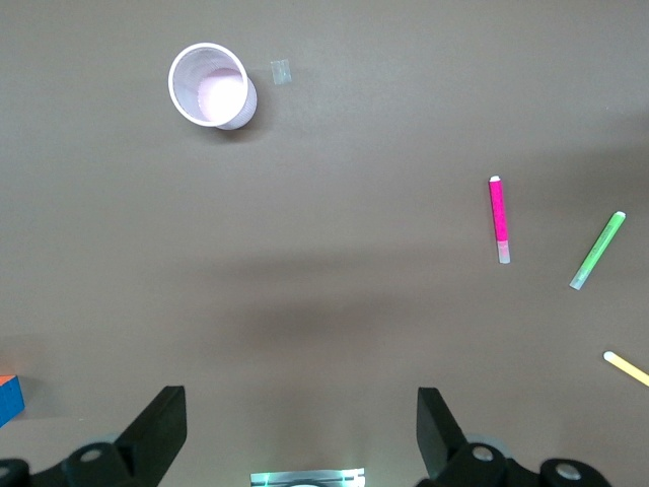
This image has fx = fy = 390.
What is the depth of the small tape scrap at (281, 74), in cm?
49.9
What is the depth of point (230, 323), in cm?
60.7
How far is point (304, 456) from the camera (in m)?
0.664
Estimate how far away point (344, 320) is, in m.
0.612
